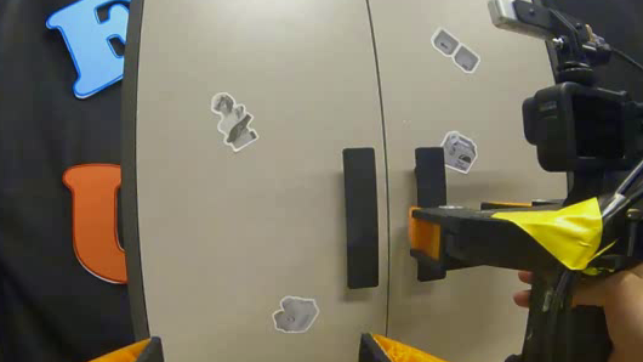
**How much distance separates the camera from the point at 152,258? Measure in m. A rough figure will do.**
Approximately 0.33 m

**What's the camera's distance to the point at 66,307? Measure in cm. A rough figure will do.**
Approximately 66 cm

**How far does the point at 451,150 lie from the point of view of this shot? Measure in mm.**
Approximately 385 mm

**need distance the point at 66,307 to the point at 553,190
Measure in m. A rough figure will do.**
Approximately 0.90 m

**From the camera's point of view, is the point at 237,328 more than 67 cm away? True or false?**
False

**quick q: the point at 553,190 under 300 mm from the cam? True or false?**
False

